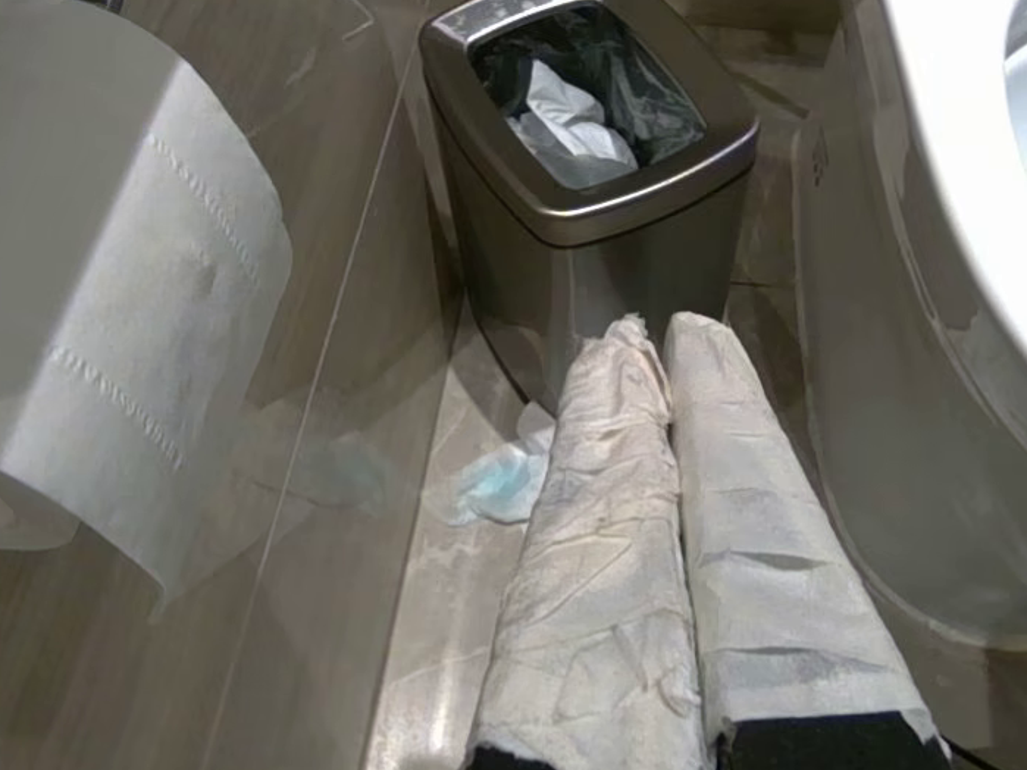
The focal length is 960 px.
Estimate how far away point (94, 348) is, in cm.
19.7
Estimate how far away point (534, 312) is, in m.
0.717
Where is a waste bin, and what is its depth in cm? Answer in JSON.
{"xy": [582, 254], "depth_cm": 63.0}
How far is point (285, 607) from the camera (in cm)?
56.1
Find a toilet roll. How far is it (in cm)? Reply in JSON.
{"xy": [8, 321], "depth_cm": 18.5}
